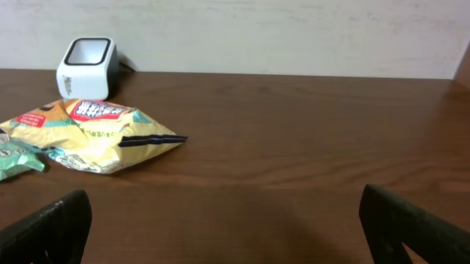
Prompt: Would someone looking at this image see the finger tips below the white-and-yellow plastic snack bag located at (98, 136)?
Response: Yes.

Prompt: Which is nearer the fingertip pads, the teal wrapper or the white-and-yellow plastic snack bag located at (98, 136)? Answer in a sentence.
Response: The fingertips lie closer to one of the teal wrapper and the white-and-yellow plastic snack bag located at (98, 136): the white-and-yellow plastic snack bag.

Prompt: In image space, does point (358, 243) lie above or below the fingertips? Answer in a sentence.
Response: Point (358, 243) appears below the fingertips in the image.

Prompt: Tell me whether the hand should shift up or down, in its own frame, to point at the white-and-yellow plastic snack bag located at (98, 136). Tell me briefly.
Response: Shift down.

